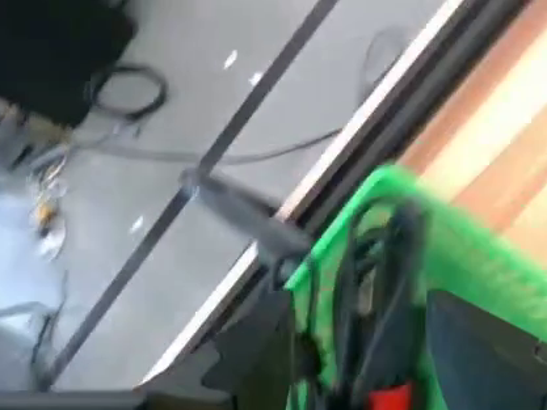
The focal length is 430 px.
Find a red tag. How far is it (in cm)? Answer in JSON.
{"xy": [386, 400], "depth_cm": 15.0}
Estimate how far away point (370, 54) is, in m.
1.266
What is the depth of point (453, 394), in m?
0.088
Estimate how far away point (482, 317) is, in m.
0.084
